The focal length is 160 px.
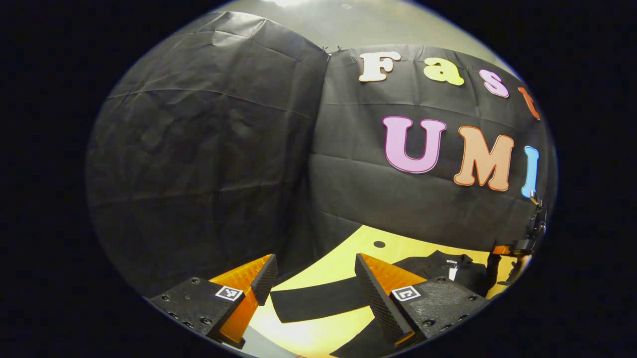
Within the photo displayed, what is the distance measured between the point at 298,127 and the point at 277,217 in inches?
21.45

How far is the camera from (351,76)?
0.819 meters

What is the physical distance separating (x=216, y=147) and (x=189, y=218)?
29.8cm

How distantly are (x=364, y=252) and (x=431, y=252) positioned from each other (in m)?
0.313

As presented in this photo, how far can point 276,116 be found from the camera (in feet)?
2.205

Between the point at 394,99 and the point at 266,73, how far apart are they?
26.20 inches

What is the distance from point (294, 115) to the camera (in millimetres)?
764

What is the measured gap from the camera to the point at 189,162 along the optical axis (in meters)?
0.385

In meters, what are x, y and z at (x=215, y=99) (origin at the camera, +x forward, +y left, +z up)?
(0.407, 0.372, 0.332)

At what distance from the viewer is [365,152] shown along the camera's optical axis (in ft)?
2.612

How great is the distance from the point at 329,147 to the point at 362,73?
2.040ft

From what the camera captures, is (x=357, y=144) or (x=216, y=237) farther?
(x=357, y=144)

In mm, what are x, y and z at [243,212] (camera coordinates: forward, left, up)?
(580, 304, -145)

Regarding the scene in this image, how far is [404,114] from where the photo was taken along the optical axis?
0.640 meters

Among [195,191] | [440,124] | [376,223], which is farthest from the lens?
[376,223]

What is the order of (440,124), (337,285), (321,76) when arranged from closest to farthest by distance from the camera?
(337,285)
(440,124)
(321,76)

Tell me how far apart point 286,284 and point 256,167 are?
1.674 feet

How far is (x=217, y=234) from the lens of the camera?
477mm

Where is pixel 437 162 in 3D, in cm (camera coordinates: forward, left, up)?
(55.8, -53.6, 9.1)

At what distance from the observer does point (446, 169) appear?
0.532 metres

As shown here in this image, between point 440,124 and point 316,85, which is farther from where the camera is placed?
point 316,85

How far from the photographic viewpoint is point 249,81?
1.638ft

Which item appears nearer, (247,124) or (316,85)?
(247,124)
